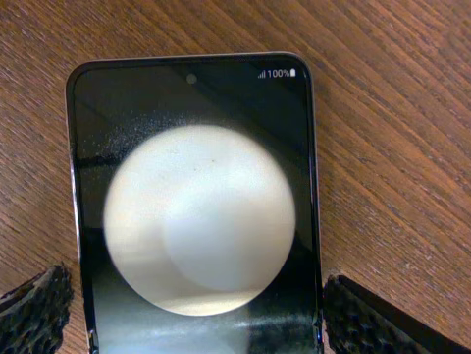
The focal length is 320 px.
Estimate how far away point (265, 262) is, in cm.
9.5
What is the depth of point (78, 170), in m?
0.09
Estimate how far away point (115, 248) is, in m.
0.09
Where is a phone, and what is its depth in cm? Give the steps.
Position in the image: (192, 127)
Opposite edges: (74, 212), (317, 201)
Apparent span = √((317 - 74)² + (212 - 201)²) = 243 px
Real span ≈ 7.4 cm
Distance = focal length × real span / apparent span = 320 × 7.4 / 243 = 9.7 cm
